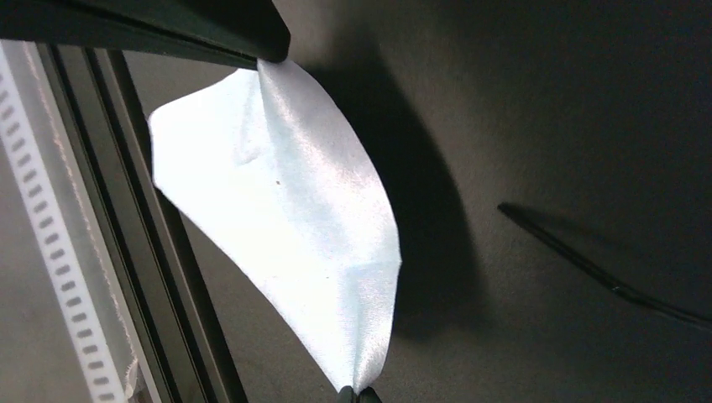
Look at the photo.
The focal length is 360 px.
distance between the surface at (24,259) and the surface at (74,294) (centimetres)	6
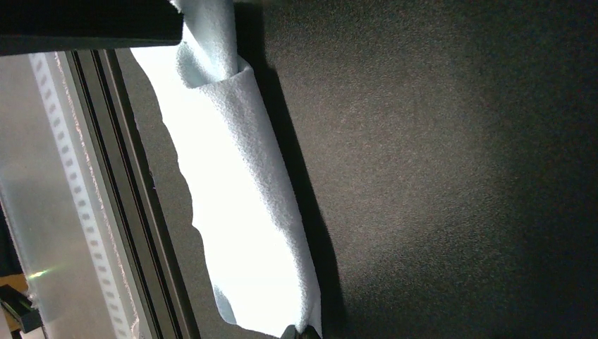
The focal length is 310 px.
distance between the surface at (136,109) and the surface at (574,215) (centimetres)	18
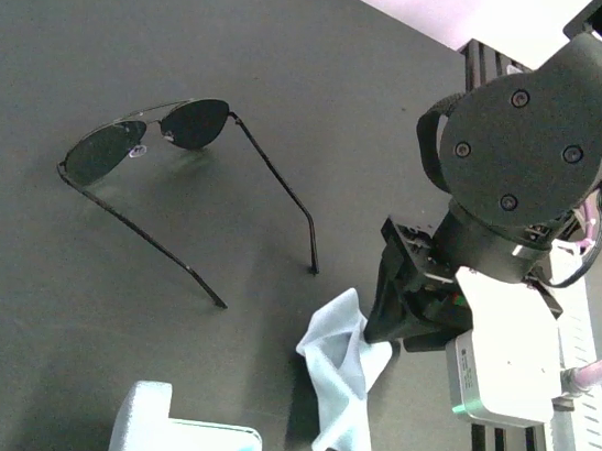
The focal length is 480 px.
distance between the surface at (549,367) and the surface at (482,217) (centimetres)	9
